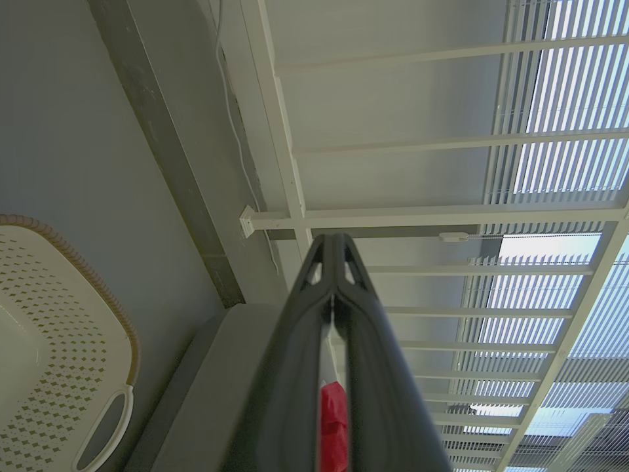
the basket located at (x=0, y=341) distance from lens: 40 centimetres
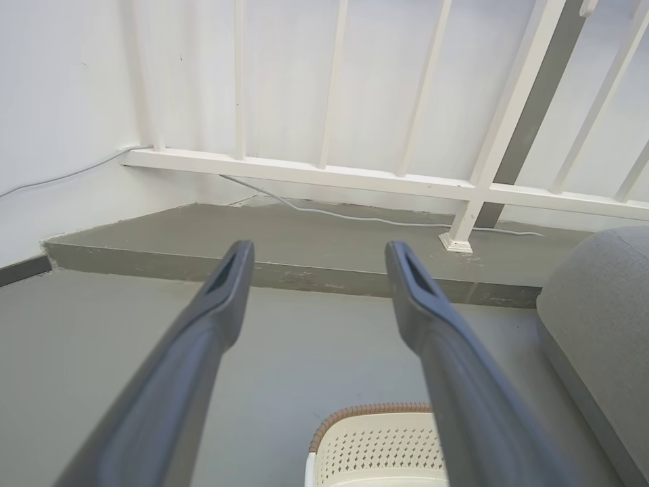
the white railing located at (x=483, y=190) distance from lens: 83 centimetres
